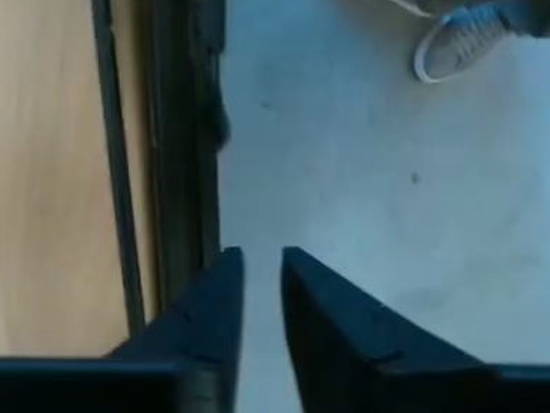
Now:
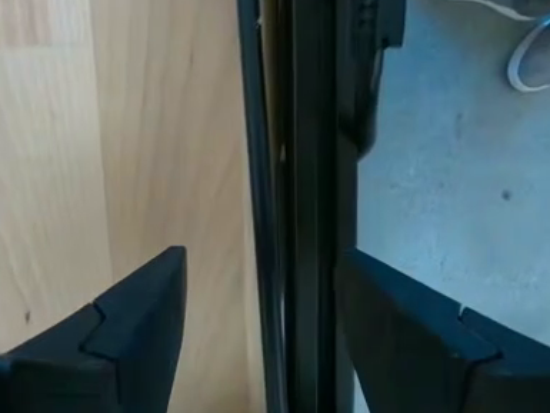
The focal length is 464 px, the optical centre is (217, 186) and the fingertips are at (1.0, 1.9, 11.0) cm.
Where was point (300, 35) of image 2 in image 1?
[156, 41]
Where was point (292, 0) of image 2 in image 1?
[153, 7]
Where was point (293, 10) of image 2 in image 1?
[154, 16]
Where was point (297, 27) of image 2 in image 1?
[154, 35]
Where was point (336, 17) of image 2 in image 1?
[188, 24]
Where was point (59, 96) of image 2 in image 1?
out of view
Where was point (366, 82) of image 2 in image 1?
[208, 83]
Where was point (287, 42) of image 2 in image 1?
[151, 45]
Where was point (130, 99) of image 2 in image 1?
[5, 97]
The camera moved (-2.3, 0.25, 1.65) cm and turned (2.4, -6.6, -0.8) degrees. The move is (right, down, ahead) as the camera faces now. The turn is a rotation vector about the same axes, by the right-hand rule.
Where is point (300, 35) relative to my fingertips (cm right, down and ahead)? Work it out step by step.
In image 1: (156, 41)
Lens distortion: small
Without the rotation = (156, 41) rotated by (-2.4, 6.6, 0.8) degrees = (212, 63)
Disparity in x = 212 − 300 = -88 px
Pixels from centre = 212 − 217 = -5 px
Depth = (focal length × move right − pixels from centre × move ahead) / disparity = (464 × (-2.3) − (-5) × 1.65) / (-88) = (-1067.2 − (-8.25)) / (-88) = -1058.95 / (-88) = 12.0 cm
Right of the camera = (x − centre x) × depth / focal length = (300 − 217) × 12.0 / 464 = 2.1 cm
Down from the camera = (y − centre y) × depth / focal length = (35 − 186) × 12.0 / 464 = -3.9 cm
From the fingertips = (right, down, depth) − fingertips = (2.1, -3.9, 12.0) − (1.0, 1.9, 11.0) = (1.1, -5.8, 1.0) cm
Would closing now pinch that exact spot? no
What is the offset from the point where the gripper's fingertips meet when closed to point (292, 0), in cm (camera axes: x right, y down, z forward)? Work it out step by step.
In image 1: (153, 7)
Lens distortion: small
Without the rotation = (153, 7) rotated by (-2.4, 6.6, 0.8) degrees = (210, 30)
Disparity in x = 210 − 292 = -82 px
Pixels from centre = 210 − 217 = -7 px
Depth = (focal length × move right − pixels from centre × move ahead) / disparity = (464 × (-2.3) − (-7) × 1.65) / (-82) = (-1067.2 − (-11.55)) / (-82) = -1055.65 / (-82) = 12.9 cm
Right of the camera = (x − centre x) × depth / focal length = (292 − 217) × 12.9 / 464 = 2.1 cm
Down from the camera = (y − centre y) × depth / focal length = (0 − 186) × 12.9 / 464 = -5.2 cm
From the fingertips = (right, down, depth) − fingertips = (2.1, -5.2, 12.9) − (1.0, 1.9, 11.0) = (1.1, -7.1, 1.9) cm
Would closing now pinch that exact spot? no
